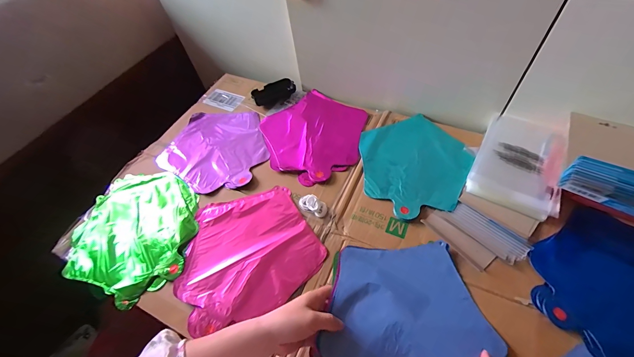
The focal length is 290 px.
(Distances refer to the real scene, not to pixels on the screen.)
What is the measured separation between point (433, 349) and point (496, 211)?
26.0 centimetres

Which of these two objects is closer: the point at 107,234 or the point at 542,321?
the point at 542,321

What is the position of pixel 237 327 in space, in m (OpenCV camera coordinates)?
(-0.102, 0.191, 0.369)

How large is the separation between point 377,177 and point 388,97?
21.2cm

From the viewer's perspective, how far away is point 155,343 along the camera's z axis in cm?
40.0

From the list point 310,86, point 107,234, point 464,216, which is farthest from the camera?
point 310,86

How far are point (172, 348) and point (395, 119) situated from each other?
0.59 meters

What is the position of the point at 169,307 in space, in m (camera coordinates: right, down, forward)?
(-0.238, 0.208, 0.464)

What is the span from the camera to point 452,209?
20.14 inches

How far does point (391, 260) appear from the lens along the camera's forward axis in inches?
18.03

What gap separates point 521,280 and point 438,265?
12.3 centimetres

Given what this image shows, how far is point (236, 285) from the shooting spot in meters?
0.47

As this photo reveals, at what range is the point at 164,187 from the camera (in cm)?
60.7

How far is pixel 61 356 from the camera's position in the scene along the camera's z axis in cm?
106.8

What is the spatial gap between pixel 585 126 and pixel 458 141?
200 mm

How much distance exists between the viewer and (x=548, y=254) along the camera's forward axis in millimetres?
459

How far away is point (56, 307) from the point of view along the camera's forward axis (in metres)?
1.06

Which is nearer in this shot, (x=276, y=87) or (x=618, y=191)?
(x=618, y=191)

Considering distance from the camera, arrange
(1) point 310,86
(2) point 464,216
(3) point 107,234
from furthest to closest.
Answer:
(1) point 310,86
(3) point 107,234
(2) point 464,216

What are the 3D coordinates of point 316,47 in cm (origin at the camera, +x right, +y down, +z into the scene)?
(-0.1, -29.6, 65.1)

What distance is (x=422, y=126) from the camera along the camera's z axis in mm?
648

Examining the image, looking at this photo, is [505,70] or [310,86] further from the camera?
[310,86]

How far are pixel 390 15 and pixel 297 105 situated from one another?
292mm
